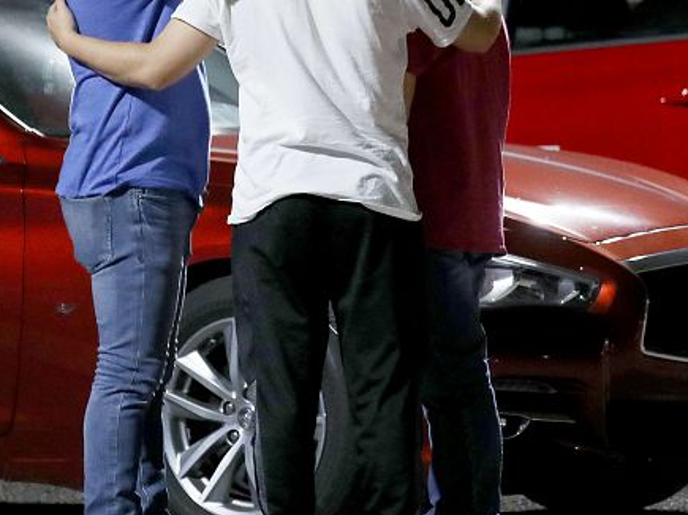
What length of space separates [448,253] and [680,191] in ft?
8.39

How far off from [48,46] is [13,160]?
43.2 inches

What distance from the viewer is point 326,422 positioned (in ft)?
39.9

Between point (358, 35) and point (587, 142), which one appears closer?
point (358, 35)

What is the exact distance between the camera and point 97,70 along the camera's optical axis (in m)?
11.1

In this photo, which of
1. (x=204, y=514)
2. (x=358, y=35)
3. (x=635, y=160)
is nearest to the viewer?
(x=358, y=35)

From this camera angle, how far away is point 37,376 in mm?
12760

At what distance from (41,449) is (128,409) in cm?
145

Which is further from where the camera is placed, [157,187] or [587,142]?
[587,142]

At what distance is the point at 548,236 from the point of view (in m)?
12.4

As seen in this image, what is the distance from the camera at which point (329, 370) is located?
40.0 ft

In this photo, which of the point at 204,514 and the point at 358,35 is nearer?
the point at 358,35

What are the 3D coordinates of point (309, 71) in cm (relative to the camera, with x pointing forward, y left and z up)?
(1050, 7, 39)

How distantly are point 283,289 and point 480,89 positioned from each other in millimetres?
897

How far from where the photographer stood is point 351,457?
39.8 ft

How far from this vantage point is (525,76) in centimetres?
1750

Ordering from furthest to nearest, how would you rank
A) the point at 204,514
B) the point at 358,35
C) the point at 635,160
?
1. the point at 635,160
2. the point at 204,514
3. the point at 358,35

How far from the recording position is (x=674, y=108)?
16.9m

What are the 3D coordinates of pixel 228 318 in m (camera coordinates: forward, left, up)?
(12.63, 0.29, -0.16)

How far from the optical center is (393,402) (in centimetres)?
1081

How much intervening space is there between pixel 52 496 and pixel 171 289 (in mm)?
4367

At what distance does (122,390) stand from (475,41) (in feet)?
4.04

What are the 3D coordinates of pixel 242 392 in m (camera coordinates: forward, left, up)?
(12.54, 0.26, -0.34)
